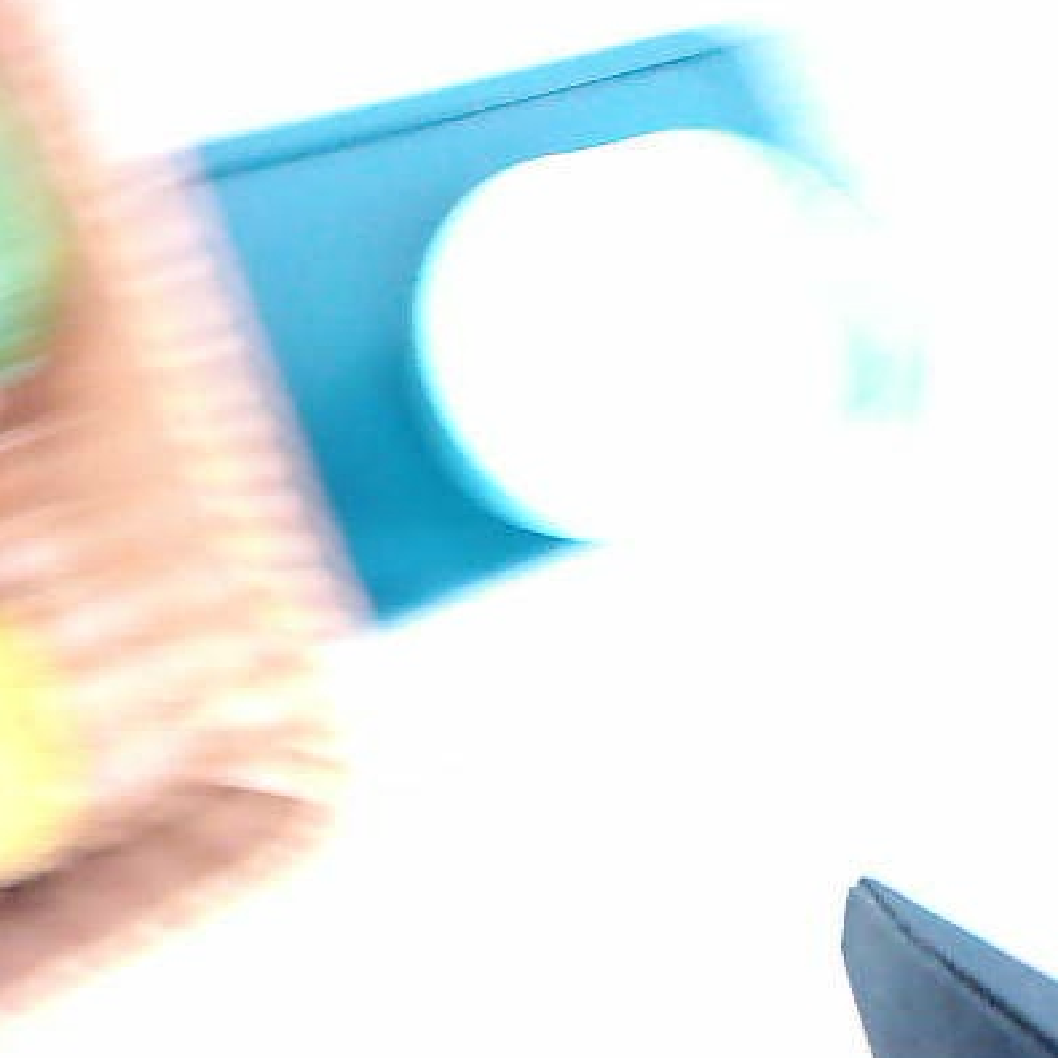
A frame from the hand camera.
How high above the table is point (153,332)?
Its height is 50 mm.

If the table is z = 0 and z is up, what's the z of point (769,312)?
It's 34 mm up.

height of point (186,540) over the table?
Its height is 34 mm.

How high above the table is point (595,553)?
Its height is 0 mm.

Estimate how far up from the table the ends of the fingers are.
The drop is 230 mm.

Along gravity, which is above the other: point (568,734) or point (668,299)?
Point (668,299) is higher.

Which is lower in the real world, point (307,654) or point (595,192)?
Point (595,192) is lower.

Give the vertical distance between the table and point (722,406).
Its height is 26 mm.

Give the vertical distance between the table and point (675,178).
It's 44 mm up.

